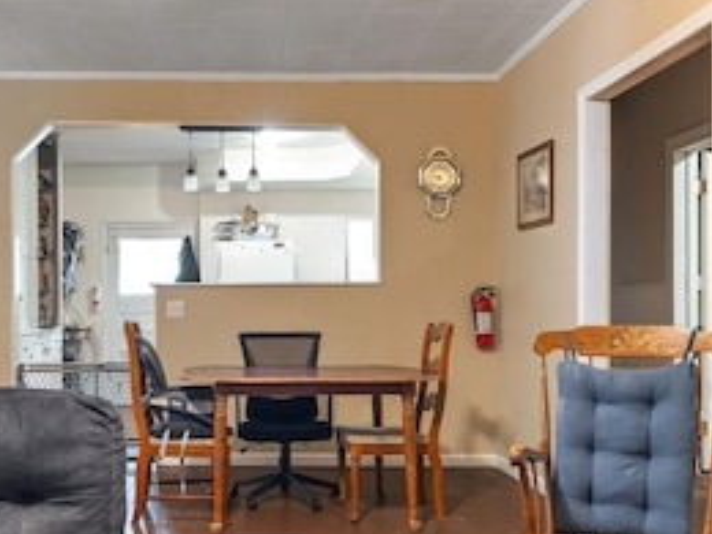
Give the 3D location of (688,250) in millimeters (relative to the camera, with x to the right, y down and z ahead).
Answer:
(1943, -80, 5164)

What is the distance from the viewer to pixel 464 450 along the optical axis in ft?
18.1

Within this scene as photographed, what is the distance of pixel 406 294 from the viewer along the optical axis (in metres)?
5.57

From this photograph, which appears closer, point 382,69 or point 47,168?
point 382,69

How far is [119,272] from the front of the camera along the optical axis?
8424 millimetres

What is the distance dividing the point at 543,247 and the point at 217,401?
219 cm

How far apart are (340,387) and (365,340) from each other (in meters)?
1.63

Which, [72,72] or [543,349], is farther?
[72,72]

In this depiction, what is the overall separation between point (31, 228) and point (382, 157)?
2.87m

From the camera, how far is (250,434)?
4285mm

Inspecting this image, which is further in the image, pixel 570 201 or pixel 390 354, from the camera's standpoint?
pixel 390 354

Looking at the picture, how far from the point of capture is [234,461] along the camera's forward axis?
5.32 m

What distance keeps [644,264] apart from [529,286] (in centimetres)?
83

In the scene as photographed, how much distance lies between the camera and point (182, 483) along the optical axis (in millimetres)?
4448

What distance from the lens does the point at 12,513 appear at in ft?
5.75

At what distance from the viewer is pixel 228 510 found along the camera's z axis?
409 centimetres

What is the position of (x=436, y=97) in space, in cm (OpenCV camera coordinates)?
(51, -113, 564)

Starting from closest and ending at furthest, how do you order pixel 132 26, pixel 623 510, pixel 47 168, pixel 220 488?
pixel 623 510, pixel 220 488, pixel 132 26, pixel 47 168

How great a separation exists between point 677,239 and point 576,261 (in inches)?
47.1

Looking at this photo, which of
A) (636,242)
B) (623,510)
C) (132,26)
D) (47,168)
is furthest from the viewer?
(47,168)

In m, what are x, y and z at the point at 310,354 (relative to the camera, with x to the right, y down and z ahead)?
(-0.29, 0.54, 4.90)

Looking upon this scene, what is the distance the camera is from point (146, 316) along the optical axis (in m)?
8.41

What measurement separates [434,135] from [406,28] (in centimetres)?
107
